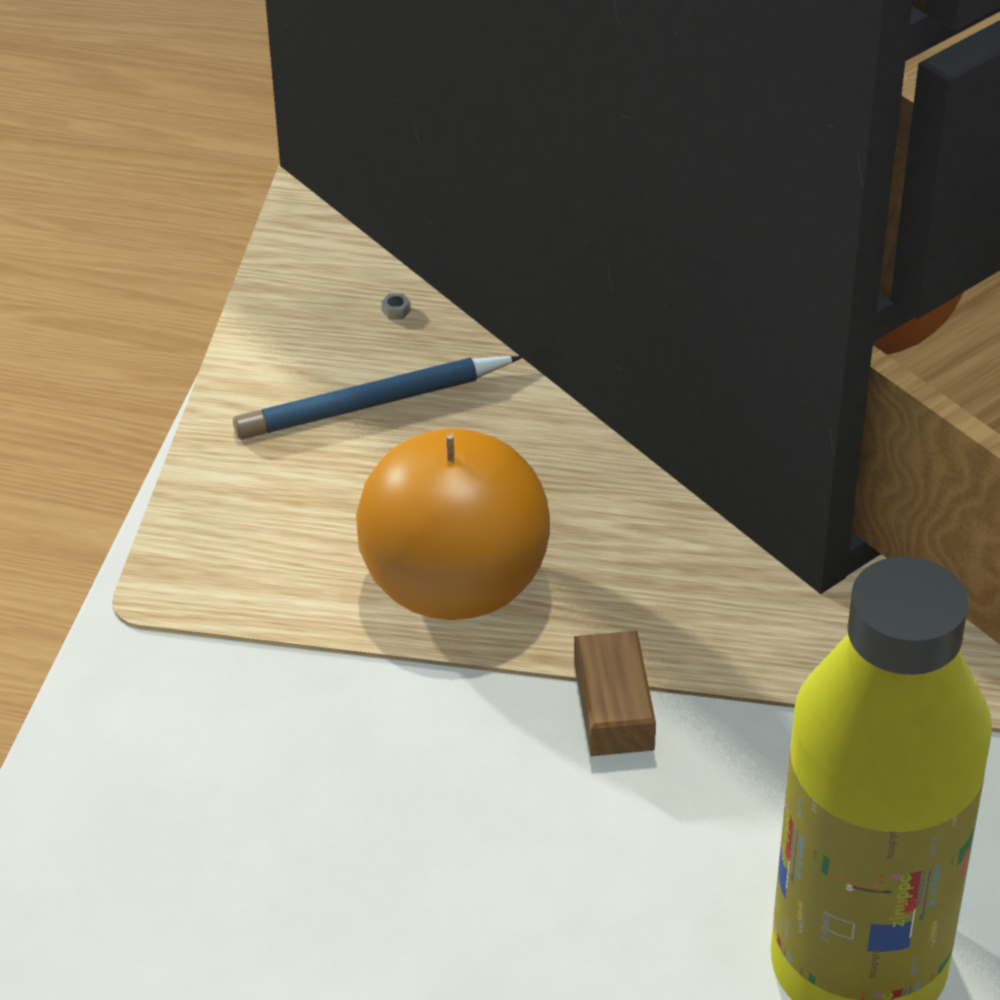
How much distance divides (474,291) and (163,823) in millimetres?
260

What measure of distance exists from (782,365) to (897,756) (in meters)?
0.193

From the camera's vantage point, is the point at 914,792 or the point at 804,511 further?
the point at 804,511

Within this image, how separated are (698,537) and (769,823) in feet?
0.413

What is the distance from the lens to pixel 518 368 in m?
0.970

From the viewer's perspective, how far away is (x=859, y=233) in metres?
0.777

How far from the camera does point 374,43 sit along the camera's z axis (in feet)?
3.132

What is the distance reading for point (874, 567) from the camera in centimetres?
68.0

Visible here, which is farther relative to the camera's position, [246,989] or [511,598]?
[511,598]

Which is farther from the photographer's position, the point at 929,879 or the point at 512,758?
the point at 512,758

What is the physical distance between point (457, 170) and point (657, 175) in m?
0.122

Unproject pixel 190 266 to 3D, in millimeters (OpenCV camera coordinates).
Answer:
(-289, -218, 2435)

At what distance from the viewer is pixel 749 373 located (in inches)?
33.76

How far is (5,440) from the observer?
226.6 centimetres

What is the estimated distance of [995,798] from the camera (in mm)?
823

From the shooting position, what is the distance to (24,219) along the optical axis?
248.9 cm

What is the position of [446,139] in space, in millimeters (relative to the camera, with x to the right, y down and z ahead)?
(-19, -131, 945)
